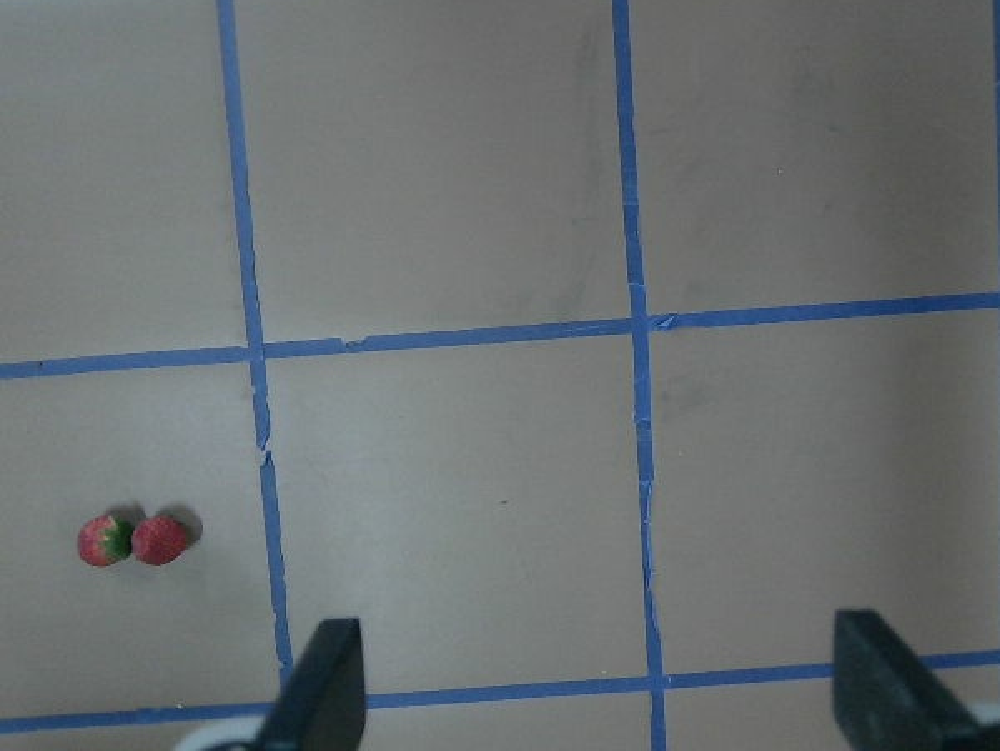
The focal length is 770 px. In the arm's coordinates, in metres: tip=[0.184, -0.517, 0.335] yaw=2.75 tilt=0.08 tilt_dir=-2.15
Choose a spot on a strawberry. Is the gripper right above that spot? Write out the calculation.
Strawberry: at (105, 535)
Spot straight below the gripper: (552, 431)
Gap right in the image: about -0.277 m
Gap up in the image: about -0.054 m
Image right, in the arm's axes = (cos(yaw), sin(yaw)) = (cos(2.75), sin(2.75)) = (-0.924, 0.382)
Image up, in the arm's axes = (-sin(yaw), cos(yaw)) = (-0.382, -0.924)
Move = gap right * image right + gap up * image up = -0.277 * (-0.924, 0.382) + (-0.054) * (-0.382, -0.924) = (0.277, -0.056) m
Target = tip + move = (0.184, -0.517) + (0.277, -0.056) = (0.461, -0.573) m
Length of the move = sqrt(0.277^2 + (-0.056)^2) = 0.283 m
Lined up (within 0.02 m)? 0.283 >= 0.02, so no
